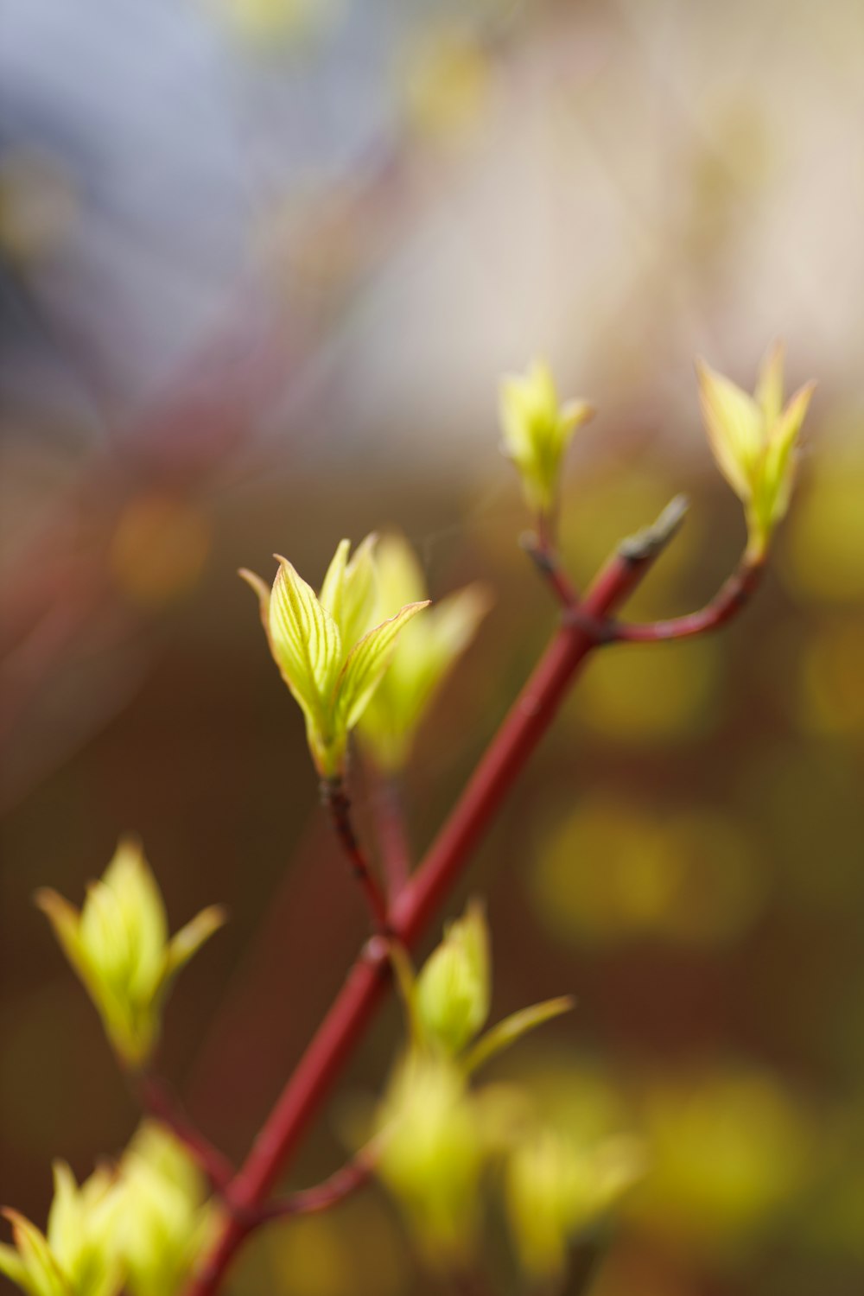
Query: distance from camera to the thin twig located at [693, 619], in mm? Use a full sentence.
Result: The thin twig located at [693, 619] lies at roughly 177 mm from the camera.
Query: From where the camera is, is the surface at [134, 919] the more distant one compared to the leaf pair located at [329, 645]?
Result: yes
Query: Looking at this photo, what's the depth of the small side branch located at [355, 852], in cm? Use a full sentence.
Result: Relative to the camera, the small side branch located at [355, 852] sits at a depth of 17.0 cm.
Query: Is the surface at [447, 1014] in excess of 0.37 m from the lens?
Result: no
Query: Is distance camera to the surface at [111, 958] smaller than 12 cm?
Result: no
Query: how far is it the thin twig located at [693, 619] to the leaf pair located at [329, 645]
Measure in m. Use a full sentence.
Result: Between the thin twig located at [693, 619] and the leaf pair located at [329, 645], the distance is 0.040 m.
